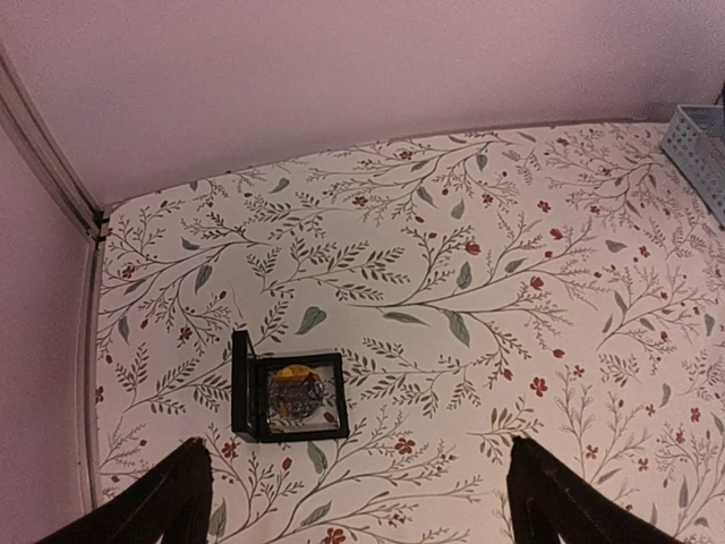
In terms of distance from the camera, does the spot at pixel 448,388 exceed the spot at pixel 303,168?
(A) No (B) Yes
-> A
Identify whichever of the spot at pixel 225,465 and the spot at pixel 96,325 lies farther from the camera.
(A) the spot at pixel 225,465 (B) the spot at pixel 96,325
-> B
Estimate the distance between the camera and the spot at pixel 148,384.
(A) 12 inches (B) 42 inches (C) 18 inches (D) 27 inches
-> A
